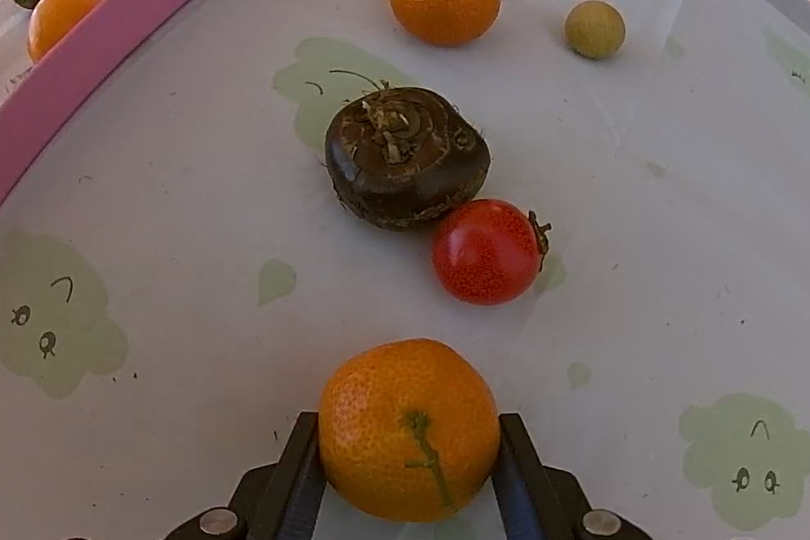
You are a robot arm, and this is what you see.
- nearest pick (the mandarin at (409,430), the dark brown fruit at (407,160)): the mandarin
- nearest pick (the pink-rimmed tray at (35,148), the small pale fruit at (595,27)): the pink-rimmed tray
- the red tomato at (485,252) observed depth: 12.4cm
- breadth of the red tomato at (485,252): 3.0cm
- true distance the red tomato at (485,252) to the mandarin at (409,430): 5.1cm
